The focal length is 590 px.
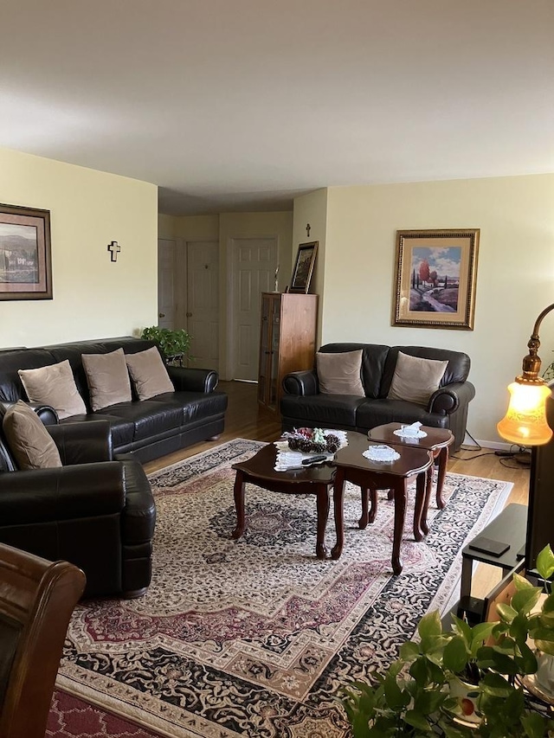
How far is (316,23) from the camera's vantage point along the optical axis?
2.33 meters

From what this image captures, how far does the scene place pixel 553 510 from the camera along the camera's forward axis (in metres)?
1.31

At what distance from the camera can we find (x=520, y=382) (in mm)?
1465

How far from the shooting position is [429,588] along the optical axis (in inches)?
114

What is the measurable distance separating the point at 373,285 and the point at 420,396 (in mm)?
1422

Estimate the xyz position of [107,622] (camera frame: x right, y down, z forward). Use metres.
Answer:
(-0.73, 1.09, 2.55)

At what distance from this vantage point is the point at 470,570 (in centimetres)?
205

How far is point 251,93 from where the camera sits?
10.5ft

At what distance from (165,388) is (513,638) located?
486cm

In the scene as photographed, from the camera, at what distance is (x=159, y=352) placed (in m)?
5.89

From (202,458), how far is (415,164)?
9.95 ft

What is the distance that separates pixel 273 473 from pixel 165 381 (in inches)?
97.0

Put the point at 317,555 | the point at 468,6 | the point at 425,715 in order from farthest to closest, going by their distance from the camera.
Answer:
the point at 317,555 > the point at 468,6 > the point at 425,715

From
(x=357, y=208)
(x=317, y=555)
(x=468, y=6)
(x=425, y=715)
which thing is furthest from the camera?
(x=357, y=208)

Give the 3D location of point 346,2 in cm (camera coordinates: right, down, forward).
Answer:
(25, -133, 214)

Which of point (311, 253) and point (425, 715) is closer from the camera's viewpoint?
point (425, 715)

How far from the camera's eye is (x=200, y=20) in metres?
2.31

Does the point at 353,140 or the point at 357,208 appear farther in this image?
the point at 357,208

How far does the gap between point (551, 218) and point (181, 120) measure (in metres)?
3.37

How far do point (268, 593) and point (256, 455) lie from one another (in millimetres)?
932

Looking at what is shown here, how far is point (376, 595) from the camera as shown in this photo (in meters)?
2.84

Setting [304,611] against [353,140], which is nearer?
[304,611]

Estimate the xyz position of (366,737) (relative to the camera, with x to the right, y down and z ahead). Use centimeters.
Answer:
(9, 38, 61)
